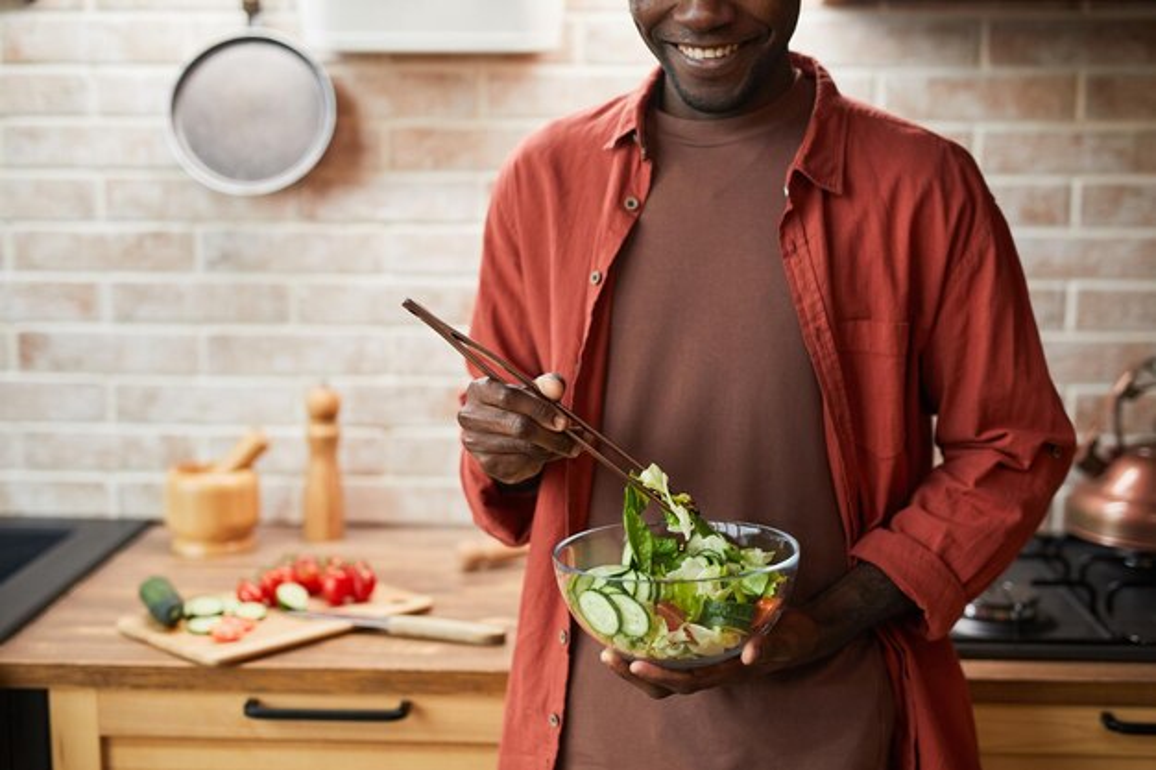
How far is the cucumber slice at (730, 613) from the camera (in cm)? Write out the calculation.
Edge pixels: (701, 611), (754, 617)
True span ~ 4.9 cm
Span in the image = sqrt((754 - 701)**2 + (617 - 611)**2) = 53 px
Focal length ~ 1410 px
Depth = focal length * true span / span in the image = 1410 * 4.9 / 53 = 130.4 cm
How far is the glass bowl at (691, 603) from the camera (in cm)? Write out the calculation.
Edge pixels: (555, 577), (797, 571)
True span ~ 22.2 cm
Span in the image = sqrt((797 - 555)**2 + (577 - 571)**2) = 242 px
Depth = focal length * true span / span in the image = 1410 * 22.2 / 242 = 129.3 cm
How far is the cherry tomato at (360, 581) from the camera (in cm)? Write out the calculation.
Edge pixels: (352, 561), (366, 602)
True span ~ 6.0 cm
Span in the image = sqrt((366 - 352)**2 + (602 - 561)**2) = 43 px
Depth = focal length * true span / span in the image = 1410 * 6.0 / 43 = 196.7 cm
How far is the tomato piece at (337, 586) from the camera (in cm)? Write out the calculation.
Edge pixels: (336, 567), (336, 606)
True span ~ 5.5 cm
Span in the image = 606 - 567 = 39 px
Depth = focal length * true span / span in the image = 1410 * 5.5 / 39 = 198.8 cm
